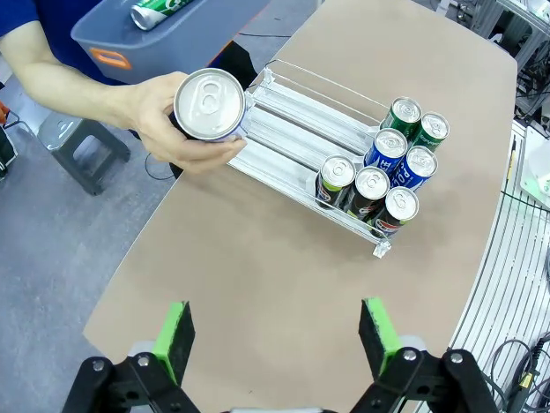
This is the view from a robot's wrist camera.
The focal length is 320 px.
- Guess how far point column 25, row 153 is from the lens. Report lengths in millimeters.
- 1647 millimeters.
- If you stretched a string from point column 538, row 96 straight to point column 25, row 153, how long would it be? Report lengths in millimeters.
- 3403 millimeters.
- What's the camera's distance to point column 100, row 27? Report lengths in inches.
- 15.8 inches.
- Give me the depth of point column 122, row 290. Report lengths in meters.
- 0.521 meters.
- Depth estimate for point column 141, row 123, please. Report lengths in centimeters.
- 30.6 centimeters.
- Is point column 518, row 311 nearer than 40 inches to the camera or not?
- Yes.
